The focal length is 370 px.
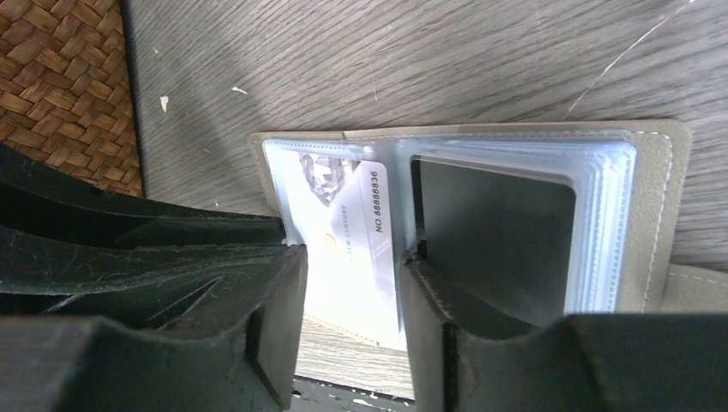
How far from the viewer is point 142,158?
0.243m

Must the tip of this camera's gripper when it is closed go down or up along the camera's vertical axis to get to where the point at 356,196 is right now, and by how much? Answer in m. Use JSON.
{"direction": "up", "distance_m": 0.024}

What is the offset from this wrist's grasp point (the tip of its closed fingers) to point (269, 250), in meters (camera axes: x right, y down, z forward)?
(-0.036, -0.001, 0.012)

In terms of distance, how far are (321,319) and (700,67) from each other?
0.177m

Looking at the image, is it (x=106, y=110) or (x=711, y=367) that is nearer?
(x=711, y=367)

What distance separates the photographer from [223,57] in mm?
167

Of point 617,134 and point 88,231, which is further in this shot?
point 88,231

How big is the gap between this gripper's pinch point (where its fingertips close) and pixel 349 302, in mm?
34

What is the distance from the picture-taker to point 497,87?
0.363ft

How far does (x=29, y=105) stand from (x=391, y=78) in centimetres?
17.0

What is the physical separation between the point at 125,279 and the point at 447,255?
0.109m

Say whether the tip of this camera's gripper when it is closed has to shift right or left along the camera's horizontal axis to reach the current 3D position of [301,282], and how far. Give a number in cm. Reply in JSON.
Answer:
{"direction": "left", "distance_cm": 2.0}

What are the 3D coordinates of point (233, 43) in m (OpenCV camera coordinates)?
(-0.055, -0.073, 0.160)

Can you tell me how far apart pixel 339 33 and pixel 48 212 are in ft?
0.397

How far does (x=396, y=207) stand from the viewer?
5.34 inches

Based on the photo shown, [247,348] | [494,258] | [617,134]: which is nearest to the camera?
[247,348]

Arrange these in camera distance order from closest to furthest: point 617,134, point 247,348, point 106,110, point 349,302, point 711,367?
point 711,367 → point 247,348 → point 617,134 → point 349,302 → point 106,110

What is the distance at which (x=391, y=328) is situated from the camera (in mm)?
164

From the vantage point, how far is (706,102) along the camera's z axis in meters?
0.087

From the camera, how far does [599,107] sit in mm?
99

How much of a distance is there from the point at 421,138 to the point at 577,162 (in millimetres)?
49

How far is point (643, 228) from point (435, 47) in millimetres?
81

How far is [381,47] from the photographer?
0.125m

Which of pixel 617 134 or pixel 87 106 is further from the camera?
pixel 87 106

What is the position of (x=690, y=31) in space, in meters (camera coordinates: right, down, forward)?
(0.075, -0.041, 0.084)

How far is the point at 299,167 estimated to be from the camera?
157 millimetres

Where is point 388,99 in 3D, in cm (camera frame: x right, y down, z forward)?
(1.0, -3.9, 13.1)
